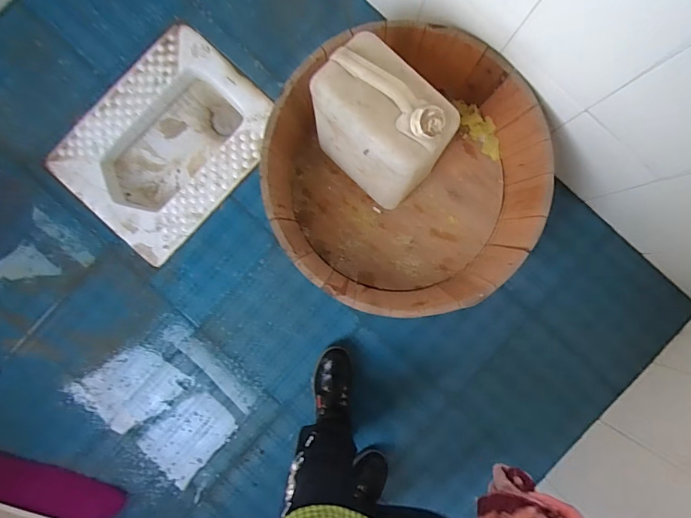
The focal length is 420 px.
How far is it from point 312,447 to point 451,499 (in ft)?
1.29

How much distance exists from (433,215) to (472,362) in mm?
368

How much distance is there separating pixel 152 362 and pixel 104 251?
1.061 feet

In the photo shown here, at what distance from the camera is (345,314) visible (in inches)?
41.34

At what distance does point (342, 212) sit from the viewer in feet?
3.33

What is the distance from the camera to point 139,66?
1.09 m

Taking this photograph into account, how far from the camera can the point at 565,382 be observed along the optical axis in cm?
104.1

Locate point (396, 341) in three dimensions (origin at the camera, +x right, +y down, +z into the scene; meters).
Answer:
(0.128, 0.204, 1.053)

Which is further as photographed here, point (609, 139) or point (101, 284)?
point (101, 284)

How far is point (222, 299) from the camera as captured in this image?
106.3cm

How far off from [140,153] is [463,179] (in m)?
0.86

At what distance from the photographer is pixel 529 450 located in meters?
1.02

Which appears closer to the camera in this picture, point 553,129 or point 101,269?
point 553,129

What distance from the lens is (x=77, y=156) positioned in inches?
43.60

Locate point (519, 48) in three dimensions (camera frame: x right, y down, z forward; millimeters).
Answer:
(330, -400, 803)

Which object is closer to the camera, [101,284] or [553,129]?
[553,129]

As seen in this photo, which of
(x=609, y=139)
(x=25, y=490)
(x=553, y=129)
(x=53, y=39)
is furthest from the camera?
(x=53, y=39)

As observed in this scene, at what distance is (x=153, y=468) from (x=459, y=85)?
117.1 cm

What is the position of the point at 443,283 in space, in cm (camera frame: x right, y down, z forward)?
(22.5, 5.6, 97.2)

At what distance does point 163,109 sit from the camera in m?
1.13

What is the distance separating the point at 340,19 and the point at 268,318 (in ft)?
2.64

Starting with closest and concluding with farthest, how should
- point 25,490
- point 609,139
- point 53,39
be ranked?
1. point 609,139
2. point 25,490
3. point 53,39

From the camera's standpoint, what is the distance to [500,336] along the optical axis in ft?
3.38
